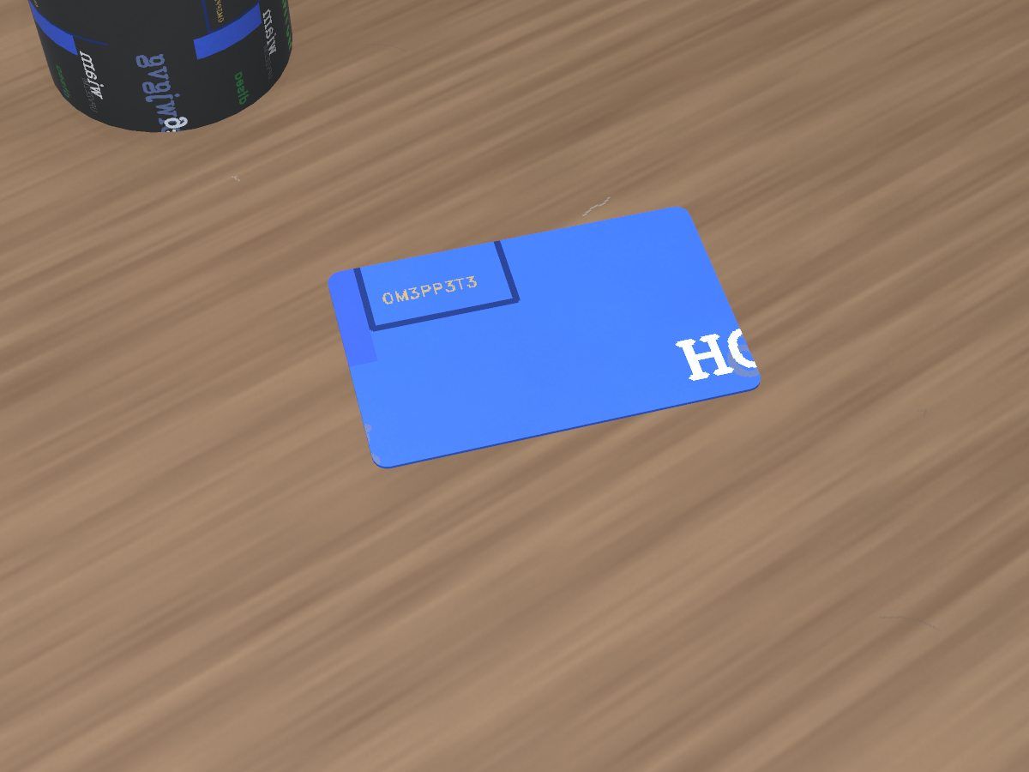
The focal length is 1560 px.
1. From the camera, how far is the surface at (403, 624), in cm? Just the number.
30.4
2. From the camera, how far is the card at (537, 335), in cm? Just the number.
34.4
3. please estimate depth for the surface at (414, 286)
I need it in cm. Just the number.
35.2
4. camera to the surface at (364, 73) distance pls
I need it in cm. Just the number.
39.2
